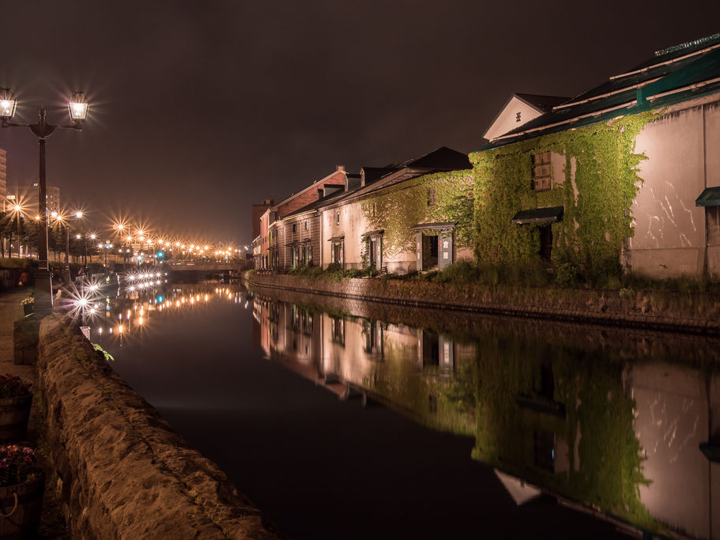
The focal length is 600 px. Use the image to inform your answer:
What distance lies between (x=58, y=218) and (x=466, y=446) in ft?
155

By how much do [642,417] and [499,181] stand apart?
22.2 meters

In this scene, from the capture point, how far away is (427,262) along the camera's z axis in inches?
1394

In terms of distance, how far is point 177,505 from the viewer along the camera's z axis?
2.82m

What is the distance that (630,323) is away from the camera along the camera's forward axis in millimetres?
17974

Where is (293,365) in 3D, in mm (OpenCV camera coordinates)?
(-1449, 2087, 13022)

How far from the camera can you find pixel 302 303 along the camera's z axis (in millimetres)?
33685

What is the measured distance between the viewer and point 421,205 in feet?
114

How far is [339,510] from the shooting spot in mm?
4930

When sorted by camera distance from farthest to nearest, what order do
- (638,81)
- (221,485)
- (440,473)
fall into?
(638,81) > (440,473) > (221,485)

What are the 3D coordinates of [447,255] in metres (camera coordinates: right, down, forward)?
(4.78, -0.78, 32.53)

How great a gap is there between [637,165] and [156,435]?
22191 millimetres

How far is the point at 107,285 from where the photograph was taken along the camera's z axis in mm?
42832

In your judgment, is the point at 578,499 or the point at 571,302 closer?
the point at 578,499

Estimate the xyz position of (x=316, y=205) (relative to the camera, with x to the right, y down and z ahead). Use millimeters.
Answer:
(-4119, -6065, 56529)

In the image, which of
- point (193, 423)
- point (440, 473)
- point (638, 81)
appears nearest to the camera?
point (440, 473)

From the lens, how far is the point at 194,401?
9.50 metres

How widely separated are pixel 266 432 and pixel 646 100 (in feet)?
67.8

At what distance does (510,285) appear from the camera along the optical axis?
905 inches

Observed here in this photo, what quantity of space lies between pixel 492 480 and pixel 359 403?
147 inches

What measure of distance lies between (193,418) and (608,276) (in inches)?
672

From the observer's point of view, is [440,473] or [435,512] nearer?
[435,512]

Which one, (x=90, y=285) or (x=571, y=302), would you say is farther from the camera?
(x=90, y=285)
